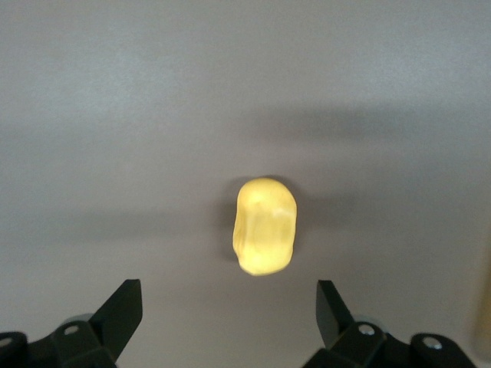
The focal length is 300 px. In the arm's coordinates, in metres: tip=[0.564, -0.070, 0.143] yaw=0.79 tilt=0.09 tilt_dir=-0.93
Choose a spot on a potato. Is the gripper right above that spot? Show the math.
Potato: at (265, 226)
Where the gripper would land: (237, 242)
Offset right in the image: about 0.023 m
Offset up in the image: about 0.016 m
Image right, in the arm's axes = (cos(yaw), sin(yaw)) = (cos(0.79), sin(0.79)) = (0.704, 0.710)
Image up, in the arm's axes = (-sin(yaw), cos(yaw)) = (-0.710, 0.704)
Move = offset right * image right + offset up * image up = 0.023 * (0.704, 0.710) + 0.016 * (-0.710, 0.704) = (0.005, 0.028) m
New position = tip + move = (0.564, -0.070) + (0.005, 0.028) = (0.569, -0.042) m
Length of the move = sqrt(0.005^2 + 0.028^2) = 0.028 m
Lined up (within 0.02 m)? 0.028 >= 0.02, so no
